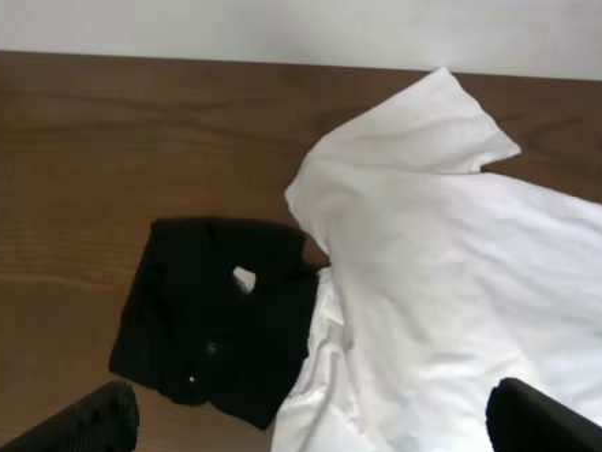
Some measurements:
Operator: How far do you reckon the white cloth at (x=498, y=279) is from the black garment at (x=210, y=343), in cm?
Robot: Roughly 34.3 cm.
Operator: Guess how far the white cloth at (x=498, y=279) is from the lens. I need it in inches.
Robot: Close to 21.0 in.
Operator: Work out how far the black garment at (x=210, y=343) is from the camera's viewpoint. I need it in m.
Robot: The camera is 0.463 m from the black garment at (x=210, y=343).
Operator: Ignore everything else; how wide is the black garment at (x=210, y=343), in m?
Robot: Around 0.201 m across.
